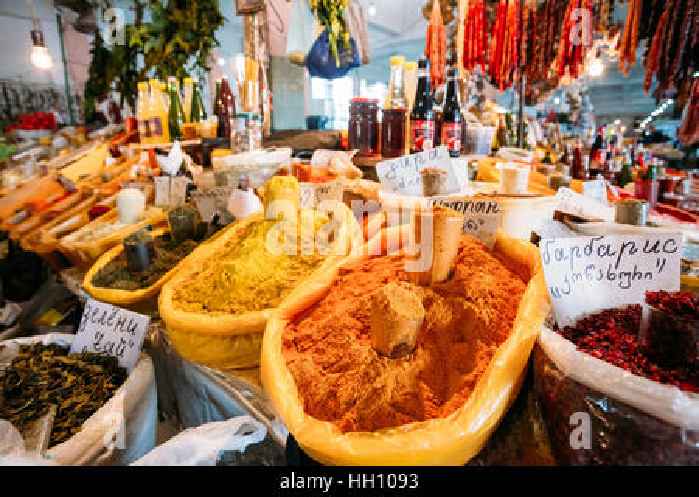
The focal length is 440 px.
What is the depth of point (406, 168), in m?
1.051
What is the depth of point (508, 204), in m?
0.871
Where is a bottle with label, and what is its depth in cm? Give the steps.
Pixel: (395, 114)
Edges: (392, 156), (398, 58)
Size in pixels = sqrt((398 - 392)^2 + (156 - 58)^2) = 98 px
True size ≈ 30.7 cm
Depth = focal length * true size / size in pixels = 440 * 30.7 / 98 = 137.8 cm
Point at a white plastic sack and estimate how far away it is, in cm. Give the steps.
Pixel: (205, 443)
Edges: (132, 465), (263, 426)
Size in pixels = sqrt((263 - 132)^2 + (465 - 426)^2) = 137 px
True size ≈ 19.3 cm
Depth = focal length * true size / size in pixels = 440 * 19.3 / 137 = 62.0 cm
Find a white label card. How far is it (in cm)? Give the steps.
Pixel: (608, 271)
Edges: (547, 283), (681, 257)
Size in pixels = sqrt((681 - 547)^2 + (283 - 257)^2) = 136 px
True size ≈ 18.9 cm
Depth = focal length * true size / size in pixels = 440 * 18.9 / 136 = 61.1 cm
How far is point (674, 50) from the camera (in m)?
1.598
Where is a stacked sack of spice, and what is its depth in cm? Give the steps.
Pixel: (407, 347)
Edges: (283, 418), (541, 272)
Size in pixels = sqrt((541 - 283)^2 + (418 - 272)^2) = 296 px
True size ≈ 40.4 cm
Depth = focal length * true size / size in pixels = 440 * 40.4 / 296 = 60.1 cm
